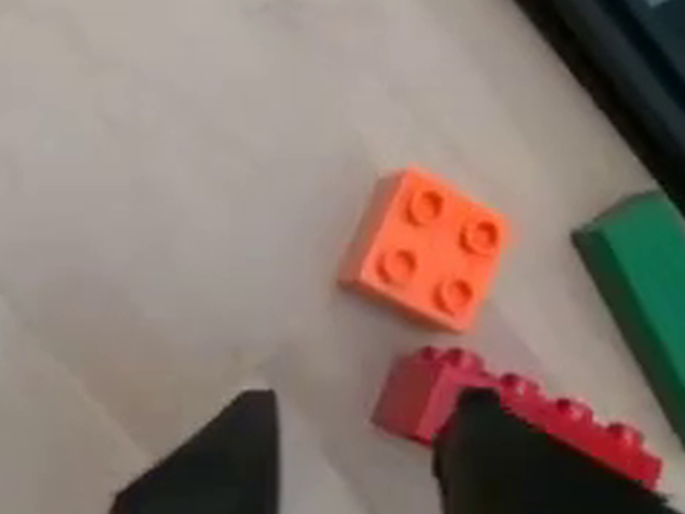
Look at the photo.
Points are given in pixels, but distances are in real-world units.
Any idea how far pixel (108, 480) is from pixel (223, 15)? The distance of pixel (108, 480) from pixel (223, 15) is about 12.1 centimetres.
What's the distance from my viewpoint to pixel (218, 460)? The z-distance from the camera to pixel (218, 460) is 8.3 centimetres.
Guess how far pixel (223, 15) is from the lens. The range from the camera to pixel (223, 15) is 24.2 centimetres.
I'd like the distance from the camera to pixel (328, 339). Pixel (328, 339) is at a depth of 24.4 centimetres.
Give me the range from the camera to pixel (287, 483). Measured from the camera, pixel (287, 483) is 23.8 centimetres away.
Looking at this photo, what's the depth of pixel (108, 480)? From the lens, pixel (108, 480) is about 22.4 centimetres away.
